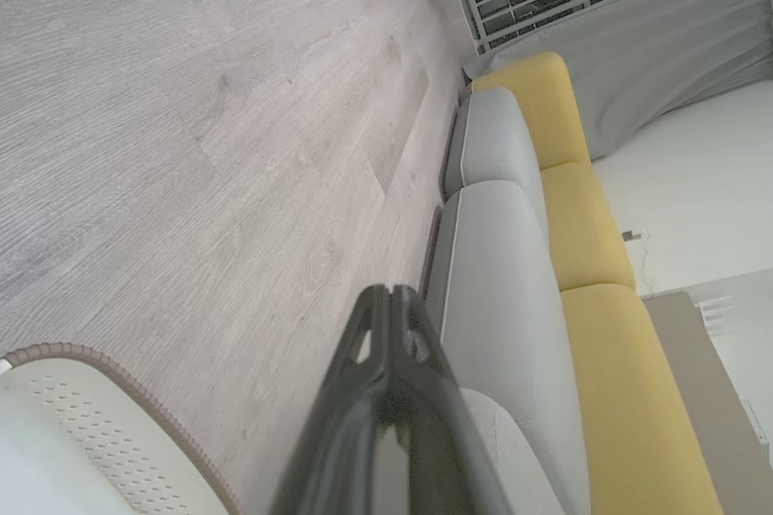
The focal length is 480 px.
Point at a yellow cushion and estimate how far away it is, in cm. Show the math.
Location: (534, 76)
Endpoints: (514, 63), (549, 167)
Apparent span = √((549 - 514)² + (167 - 63)²) = 110 px
Physical span ≈ 65.4 cm
Depth = focal length × physical span / apparent span = 480 × 65.4 / 110 = 285.4 cm
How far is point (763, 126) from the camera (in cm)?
306.5
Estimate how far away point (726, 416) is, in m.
1.640
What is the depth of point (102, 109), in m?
0.613
